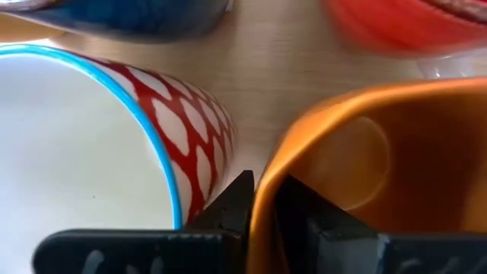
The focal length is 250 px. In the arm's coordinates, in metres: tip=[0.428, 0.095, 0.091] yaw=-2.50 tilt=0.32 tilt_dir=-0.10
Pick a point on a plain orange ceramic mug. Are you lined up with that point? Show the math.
Plain orange ceramic mug: pixel (380, 159)
Where the gripper would land: (268, 182)
Error right in the image ≈ 0.057 m
Error up in the image ≈ 0.004 m
Image right, in the arm's axes = (cos(yaw), sin(yaw)) = (cos(-2.50), sin(-2.50)) = (-0.801, -0.598)
Image up, in the arm's axes = (-sin(yaw), cos(yaw)) = (0.598, -0.801)
Move = error right × image right + error up × image up = 0.057 × (-0.801, -0.598) + 0.004 × (0.598, -0.801) = (-0.043, -0.037) m
Target = tip + move = (0.428, 0.095) + (-0.043, -0.037) = (0.385, 0.058) m
Distance to move = √((-0.043)² + (-0.037)²) = 0.057 m
Lined up (within 0.02 m)? 0.057 ≥ 0.02, so no
